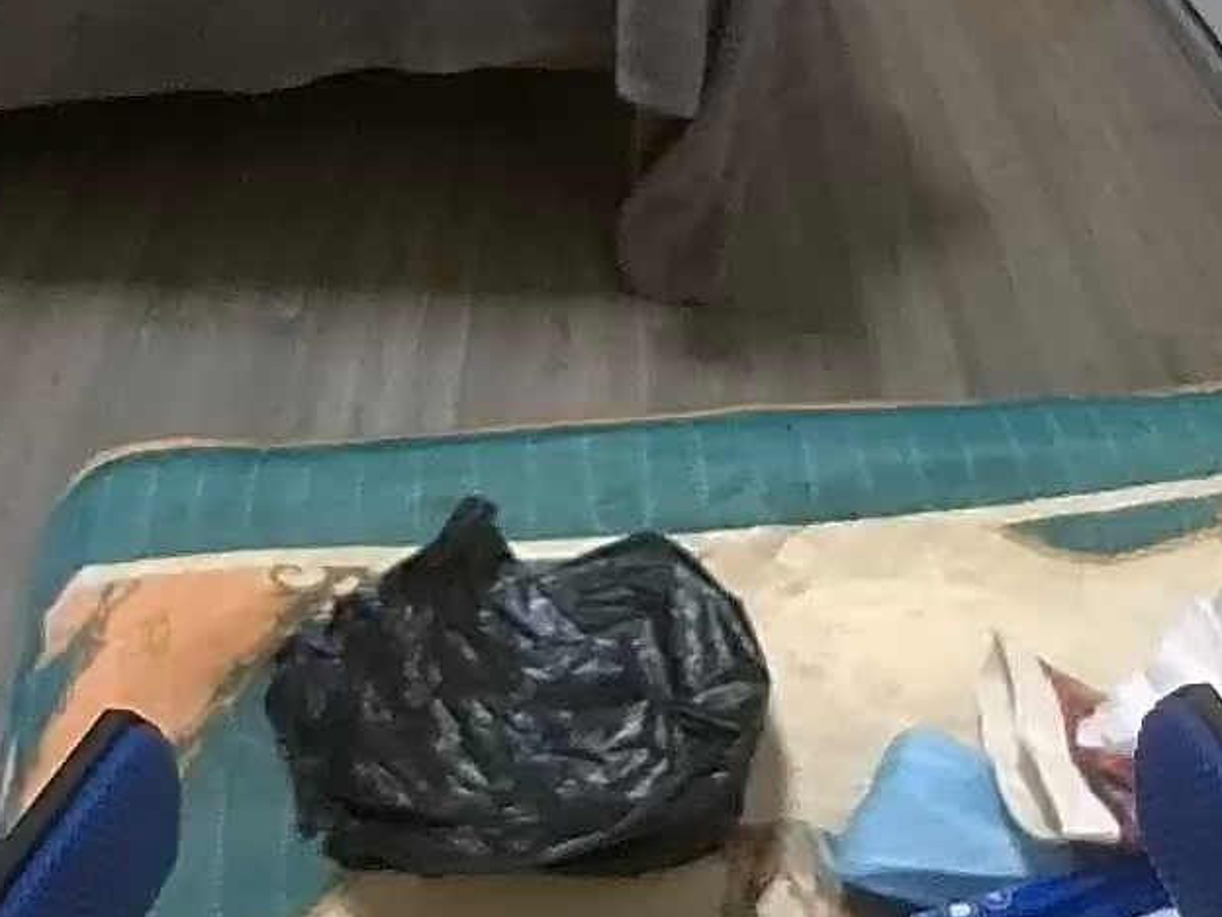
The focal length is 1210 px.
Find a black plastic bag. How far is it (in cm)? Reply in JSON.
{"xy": [492, 708], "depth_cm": 32.5}
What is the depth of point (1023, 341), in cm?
83.7
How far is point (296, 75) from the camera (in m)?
0.775
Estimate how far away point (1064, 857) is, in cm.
28.8
